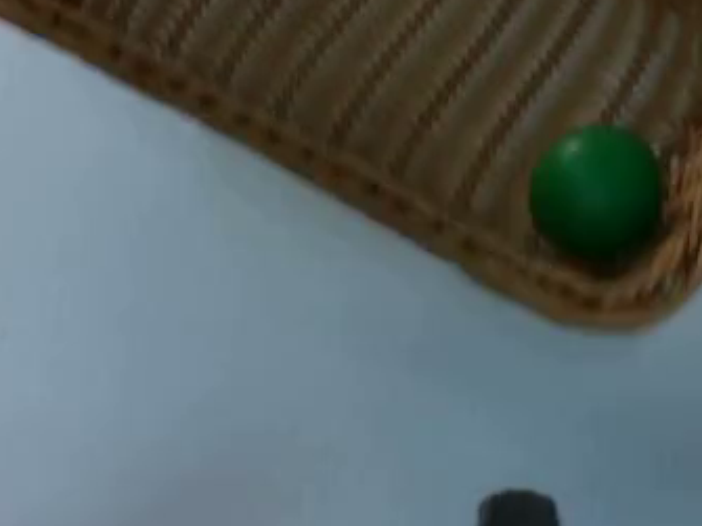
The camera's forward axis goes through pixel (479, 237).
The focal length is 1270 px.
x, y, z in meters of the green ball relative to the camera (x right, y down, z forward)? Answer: (0.045, -0.018, 0.497)
